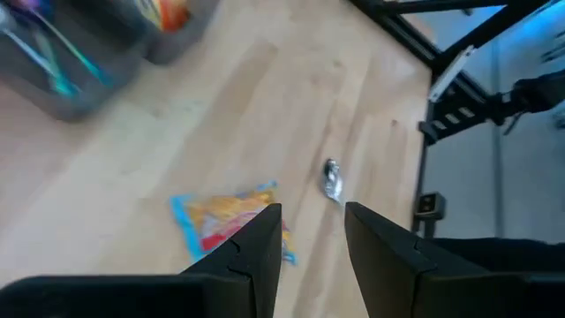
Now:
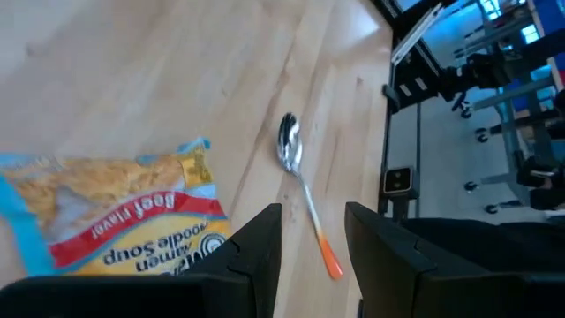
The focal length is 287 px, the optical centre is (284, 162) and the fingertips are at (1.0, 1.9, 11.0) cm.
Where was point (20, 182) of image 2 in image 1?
[187, 207]
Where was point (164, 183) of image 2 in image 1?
[252, 208]
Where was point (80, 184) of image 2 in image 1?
[212, 208]
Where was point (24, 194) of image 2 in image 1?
[189, 214]
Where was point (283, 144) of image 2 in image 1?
[326, 181]
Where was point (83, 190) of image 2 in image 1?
[214, 212]
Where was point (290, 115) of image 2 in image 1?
[330, 160]
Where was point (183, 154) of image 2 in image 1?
[261, 190]
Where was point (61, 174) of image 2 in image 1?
[204, 203]
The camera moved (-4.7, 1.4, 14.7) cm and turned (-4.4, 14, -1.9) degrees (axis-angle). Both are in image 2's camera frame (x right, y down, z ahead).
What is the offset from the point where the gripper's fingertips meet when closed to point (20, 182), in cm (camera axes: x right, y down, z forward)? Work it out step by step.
Match in image 1: (187, 207)
Lens distortion: small
Without the rotation = (187, 207) rotated by (4.4, -14, 1.9) degrees = (100, 184)
Disparity in x = 100 - 20 = 80 px
Pixels from centre = 100 - 284 = -184 px
Depth = (focal length × move right - pixels from centre × move ahead) / disparity = (287 × (-4.7) - (-184) × 14.7) / 80 = (-1348.9 - (-2704.8)) / 80 = 1355.9 / 80 = 16.9 cm
Right of the camera ≈ -15.8 cm
Down from the camera ≈ 1.2 cm
From the fingertips = (right, down, depth) - fingertips = (-15.8, 1.2, 16.9) - (1.0, 1.9, 11.0) = (-16.8, -0.7, 5.9) cm
Between the fingers? no
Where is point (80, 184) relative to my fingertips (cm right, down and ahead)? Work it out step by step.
Match in image 1: (212, 208)
Lens distortion: small
Without the rotation = (212, 208) rotated by (4.4, -14, 1.9) degrees = (131, 185)
Disparity in x = 131 - 80 = 51 px
Pixels from centre = 131 - 284 = -153 px
Depth = (focal length × move right - pixels from centre × move ahead) / disparity = (287 × (-4.7) - (-153) × 14.7) / 51 = (-1348.9 - (-2249.1)) / 51 = 900.2 / 51 = 17.7 cm
Right of the camera ≈ -12.8 cm
Down from the camera ≈ 1.4 cm
From the fingertips = (right, down, depth) - fingertips = (-12.8, 1.4, 17.7) - (1.0, 1.9, 11.0) = (-13.8, -0.5, 6.7) cm
Between the fingers? no
